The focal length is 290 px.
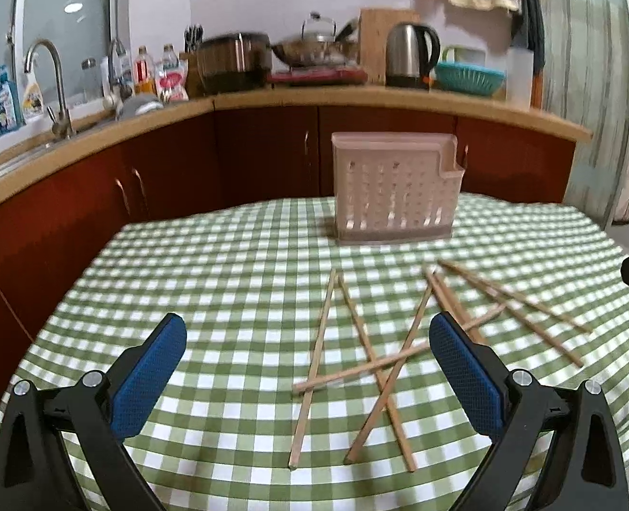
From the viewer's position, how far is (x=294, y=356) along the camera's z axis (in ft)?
0.873

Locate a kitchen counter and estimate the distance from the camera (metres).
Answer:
(357, 93), 0.658 metres

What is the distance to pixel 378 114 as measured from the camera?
68.1 centimetres

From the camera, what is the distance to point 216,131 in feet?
2.837

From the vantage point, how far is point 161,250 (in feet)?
1.391

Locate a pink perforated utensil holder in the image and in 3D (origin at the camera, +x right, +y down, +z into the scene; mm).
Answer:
(395, 188), at (106, -86, 367)

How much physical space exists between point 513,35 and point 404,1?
48.3cm

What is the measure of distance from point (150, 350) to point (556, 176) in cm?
90.3

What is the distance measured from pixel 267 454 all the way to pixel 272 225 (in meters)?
0.356

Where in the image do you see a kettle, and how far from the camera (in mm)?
(411,47), 701 mm

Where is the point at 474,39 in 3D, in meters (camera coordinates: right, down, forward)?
(0.672, -0.872, 0.833)

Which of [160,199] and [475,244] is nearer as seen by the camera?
[475,244]

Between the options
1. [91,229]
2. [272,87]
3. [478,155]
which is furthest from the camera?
[272,87]

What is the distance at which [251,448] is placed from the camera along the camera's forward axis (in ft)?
0.622

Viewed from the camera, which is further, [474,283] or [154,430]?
[474,283]

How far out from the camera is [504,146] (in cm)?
60.3

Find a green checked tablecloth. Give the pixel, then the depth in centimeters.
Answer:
(223, 289), 34.9 centimeters

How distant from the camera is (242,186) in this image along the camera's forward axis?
3.137 feet

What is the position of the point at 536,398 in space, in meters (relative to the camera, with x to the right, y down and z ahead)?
(0.062, 0.042, 0.058)

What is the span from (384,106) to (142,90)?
93.5 centimetres

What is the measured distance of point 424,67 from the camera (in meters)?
0.724
